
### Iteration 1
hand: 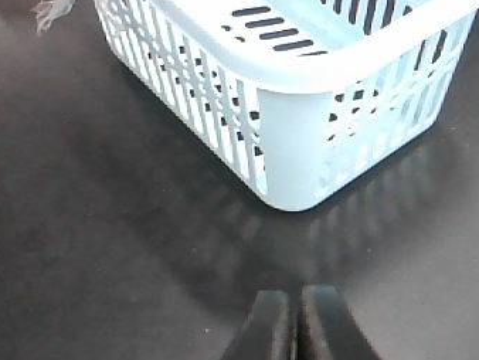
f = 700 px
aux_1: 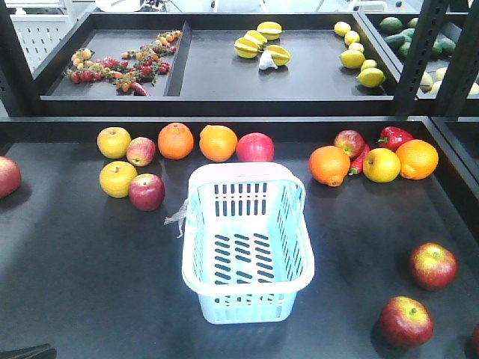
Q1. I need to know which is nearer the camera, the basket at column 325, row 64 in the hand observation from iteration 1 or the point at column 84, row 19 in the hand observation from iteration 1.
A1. The basket at column 325, row 64 in the hand observation from iteration 1


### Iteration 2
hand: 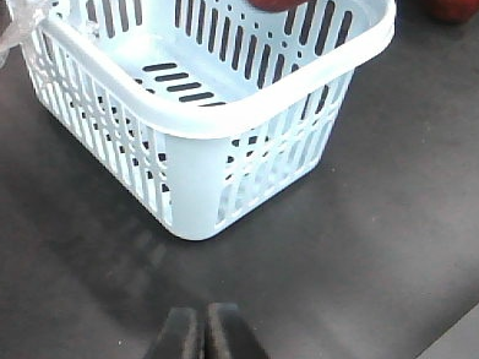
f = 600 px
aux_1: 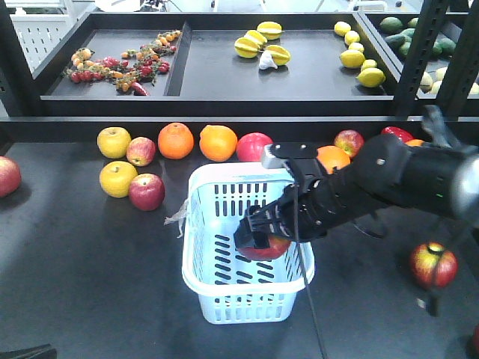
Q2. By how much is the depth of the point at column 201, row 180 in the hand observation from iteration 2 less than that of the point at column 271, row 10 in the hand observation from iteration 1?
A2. 19.2 centimeters

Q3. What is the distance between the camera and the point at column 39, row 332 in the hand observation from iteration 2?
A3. 38.5 centimeters

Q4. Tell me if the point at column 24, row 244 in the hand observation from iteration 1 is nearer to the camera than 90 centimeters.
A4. Yes

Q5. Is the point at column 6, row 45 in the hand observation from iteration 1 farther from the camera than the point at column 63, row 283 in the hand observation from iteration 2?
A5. Yes

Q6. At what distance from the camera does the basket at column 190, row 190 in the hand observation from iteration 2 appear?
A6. 39.0 centimeters

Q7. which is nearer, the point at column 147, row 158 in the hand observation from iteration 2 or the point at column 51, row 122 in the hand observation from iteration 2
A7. The point at column 147, row 158 in the hand observation from iteration 2

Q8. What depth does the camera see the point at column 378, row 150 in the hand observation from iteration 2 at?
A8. 52.6 centimeters

